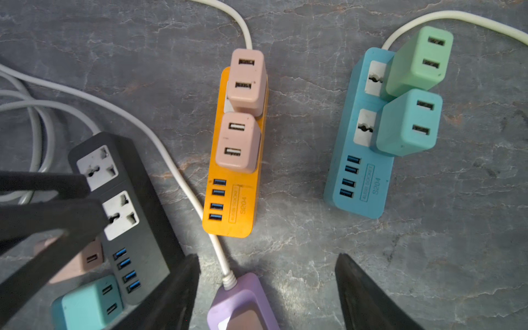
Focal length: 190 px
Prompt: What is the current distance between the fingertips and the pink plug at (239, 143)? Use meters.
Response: 0.078 meters

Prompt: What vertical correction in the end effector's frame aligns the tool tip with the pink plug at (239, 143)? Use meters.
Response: 0.035 meters up

